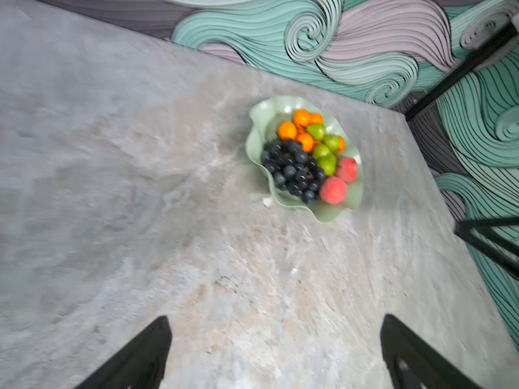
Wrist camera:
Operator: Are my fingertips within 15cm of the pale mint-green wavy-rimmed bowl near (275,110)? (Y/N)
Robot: N
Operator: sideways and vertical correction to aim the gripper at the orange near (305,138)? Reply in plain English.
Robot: 5.6cm right and 0.5cm up should do it.
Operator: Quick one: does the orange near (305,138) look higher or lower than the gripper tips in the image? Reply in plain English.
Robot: The orange near (305,138) is higher in the image.
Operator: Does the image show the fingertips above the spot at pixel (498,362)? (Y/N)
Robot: Y.
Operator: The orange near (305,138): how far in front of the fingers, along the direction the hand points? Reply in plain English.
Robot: I'd say 32.6cm.
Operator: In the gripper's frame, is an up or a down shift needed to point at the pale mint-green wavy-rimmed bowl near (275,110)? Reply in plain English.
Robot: You'd move up.
